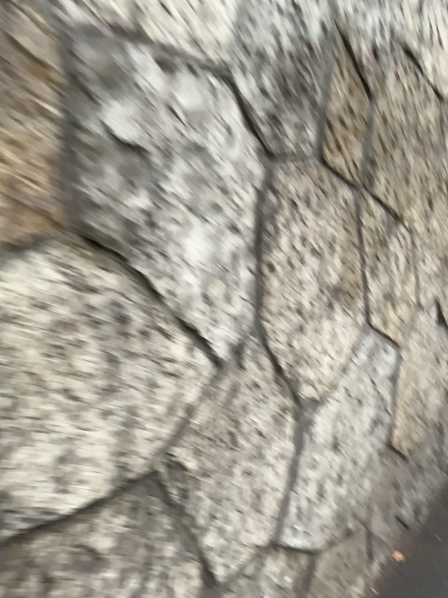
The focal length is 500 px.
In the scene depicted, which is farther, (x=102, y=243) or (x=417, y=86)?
(x=417, y=86)

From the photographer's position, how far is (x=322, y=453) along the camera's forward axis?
130cm

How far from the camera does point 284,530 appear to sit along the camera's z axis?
1200mm

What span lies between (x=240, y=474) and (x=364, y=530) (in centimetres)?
78

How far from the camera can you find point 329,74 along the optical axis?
3.65 ft

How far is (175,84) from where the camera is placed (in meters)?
0.77

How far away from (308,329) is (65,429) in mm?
632

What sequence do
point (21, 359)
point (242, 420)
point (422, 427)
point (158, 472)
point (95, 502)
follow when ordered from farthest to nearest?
point (422, 427) > point (242, 420) > point (158, 472) > point (95, 502) > point (21, 359)

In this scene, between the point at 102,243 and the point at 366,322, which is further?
the point at 366,322

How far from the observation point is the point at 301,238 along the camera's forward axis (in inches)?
43.1

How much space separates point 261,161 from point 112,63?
37 centimetres

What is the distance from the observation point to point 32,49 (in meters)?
0.58

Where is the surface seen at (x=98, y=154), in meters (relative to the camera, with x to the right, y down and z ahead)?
(-0.17, -0.19, 0.68)

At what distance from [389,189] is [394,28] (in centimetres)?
43

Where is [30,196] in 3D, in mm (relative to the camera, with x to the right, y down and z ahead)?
(-233, -116, 600)

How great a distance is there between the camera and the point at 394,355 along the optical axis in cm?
160

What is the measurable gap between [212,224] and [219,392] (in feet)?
1.02

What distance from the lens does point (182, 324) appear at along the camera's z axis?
2.71 feet

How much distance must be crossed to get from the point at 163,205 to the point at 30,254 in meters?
0.23

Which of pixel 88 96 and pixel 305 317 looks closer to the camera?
pixel 88 96

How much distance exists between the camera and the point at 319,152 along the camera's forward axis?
3.66 ft

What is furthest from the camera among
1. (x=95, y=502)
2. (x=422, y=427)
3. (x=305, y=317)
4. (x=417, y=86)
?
(x=422, y=427)

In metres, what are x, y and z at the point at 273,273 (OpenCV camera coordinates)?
(0.10, -0.04, 1.03)
